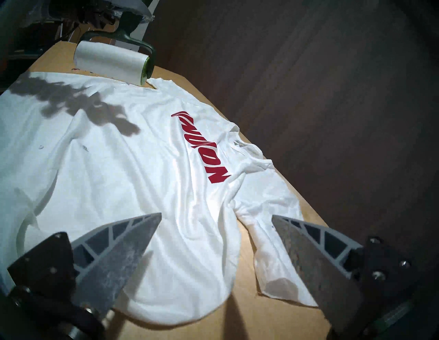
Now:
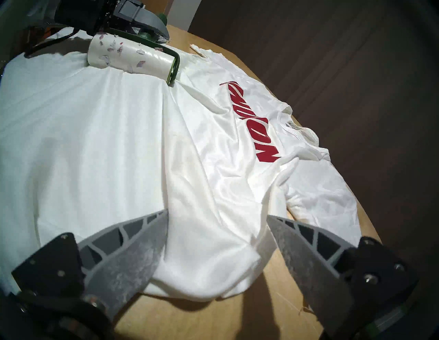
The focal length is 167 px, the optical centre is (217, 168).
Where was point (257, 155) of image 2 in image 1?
[209, 178]
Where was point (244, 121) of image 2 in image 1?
[196, 149]
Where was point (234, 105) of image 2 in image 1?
[186, 135]
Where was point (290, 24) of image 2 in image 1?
[234, 40]
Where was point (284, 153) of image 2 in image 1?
[232, 171]
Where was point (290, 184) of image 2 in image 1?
[238, 198]
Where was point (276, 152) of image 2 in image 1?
[226, 171]
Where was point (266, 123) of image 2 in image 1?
[215, 147]
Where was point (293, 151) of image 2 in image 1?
[240, 168]
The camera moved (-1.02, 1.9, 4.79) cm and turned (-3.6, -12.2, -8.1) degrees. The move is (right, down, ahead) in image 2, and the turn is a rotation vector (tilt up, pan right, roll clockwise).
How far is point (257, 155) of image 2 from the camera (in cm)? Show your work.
Match in image 1: (209, 178)
Lens distortion: small
Corrected for the turn = (209, 178) rotated by (3.6, 12.2, 8.1) degrees = (244, 169)
Parallax in y = 169 - 155 = 14 px
Pixels from centre = 169 - 168 = 1 px
Depth = (focal length * move down - pixels from centre * move ahead) / parallax = (167 * 1.9 - 1 * 4.79) / 14 = (317.3 - 4.79) / 14 = 312.51 / 14 = 22.3 cm
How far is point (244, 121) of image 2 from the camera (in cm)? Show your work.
Match in image 1: (196, 149)
Lens distortion: small
Corrected for the turn = (196, 149) rotated by (3.6, 12.2, 8.1) degrees = (235, 138)
Parallax in y = 138 - 121 = 17 px
Pixels from centre = 138 - 168 = -30 px
Depth = (focal length * move down - pixels from centre * move ahead) / parallax = (167 * 1.9 - (-30) * 4.79) / 17 = (317.3 - (-143.7)) / 17 = 461 / 17 = 27.1 cm
